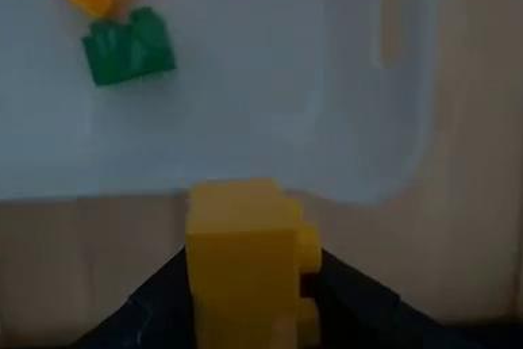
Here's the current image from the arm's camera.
Question: Can you estimate how long the green block located at (130, 53) is, in millimeters?
Answer: approximately 34 mm

Question: Could you tell me the width of the green block located at (130, 53), in millimeters?
Answer: approximately 22 mm

Question: Give the 3D distance separating the green block located at (130, 53) and the yellow block located at (253, 248). (in millimeters)
Answer: approximately 130 mm

